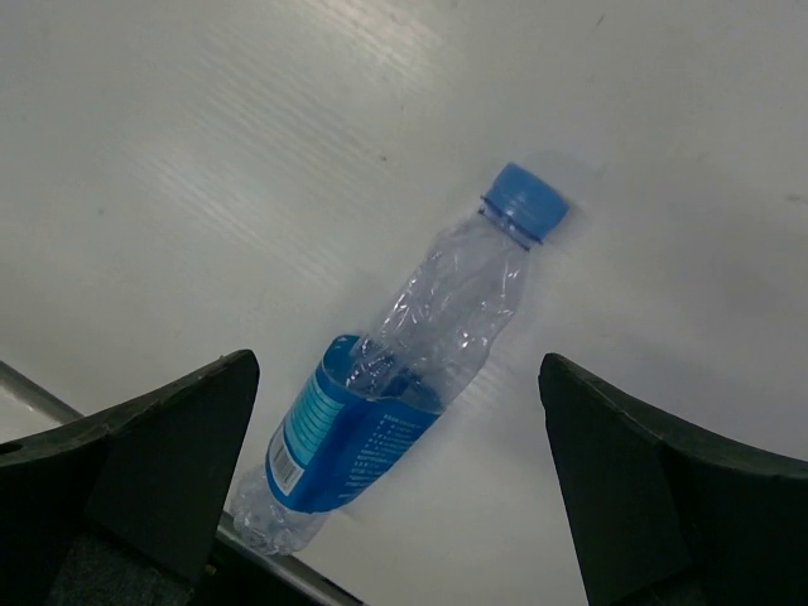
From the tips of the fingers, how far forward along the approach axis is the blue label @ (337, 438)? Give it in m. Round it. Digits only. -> 0.01
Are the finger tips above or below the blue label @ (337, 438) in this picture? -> Above.
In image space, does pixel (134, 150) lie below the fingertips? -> No.
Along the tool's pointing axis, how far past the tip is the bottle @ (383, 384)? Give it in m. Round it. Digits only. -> 0.03
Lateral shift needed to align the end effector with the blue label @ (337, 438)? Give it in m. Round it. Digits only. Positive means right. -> -0.03
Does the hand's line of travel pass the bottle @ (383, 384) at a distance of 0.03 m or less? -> No.
